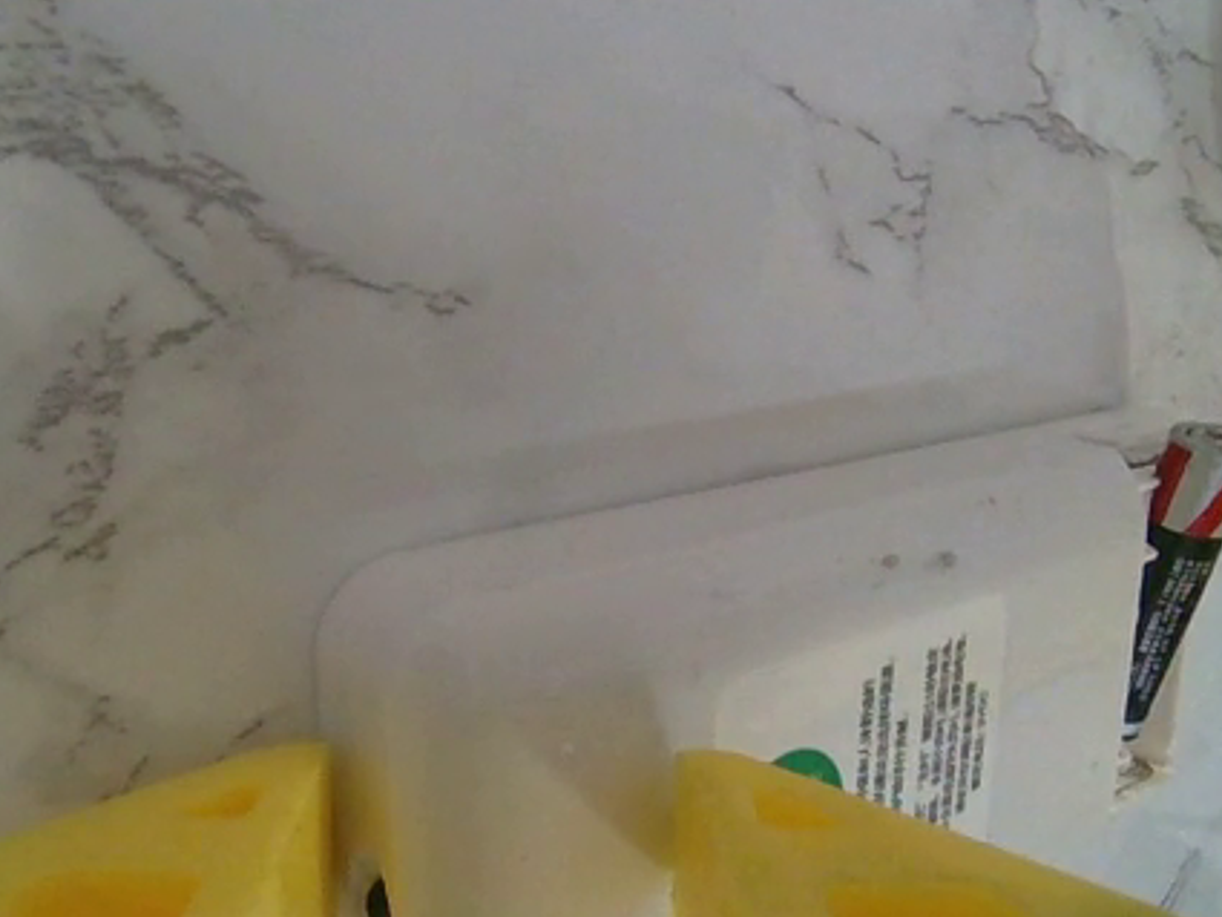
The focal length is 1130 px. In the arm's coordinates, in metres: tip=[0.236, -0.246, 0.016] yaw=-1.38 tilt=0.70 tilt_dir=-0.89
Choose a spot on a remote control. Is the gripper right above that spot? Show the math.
Remote control: pixel (731, 639)
Going straight down, the gripper lands at: (507, 808)
Error right in the picture ~ 0.015 m
Error up in the picture ~ 0.014 m
Picture right, in the arm's axes = (cos(yaw), sin(yaw)) = (cos(-1.38), sin(-1.38)) = (0.190, -0.982)
Picture up, in the arm's axes = (-sin(yaw), cos(yaw)) = (0.982, 0.190)
Move = error right * picture right + error up * picture up = 0.015 * (0.190, -0.982) + 0.014 * (0.982, 0.190) = (0.017, -0.012) m
New position = tip + move = (0.236, -0.246) + (0.017, -0.012) = (0.253, -0.258) m
Length of the move = sqrt(0.017**2 + (-0.012)**2) = 0.021 m
Lined up (within 0.02 m)? 0.021 >= 0.02, so no
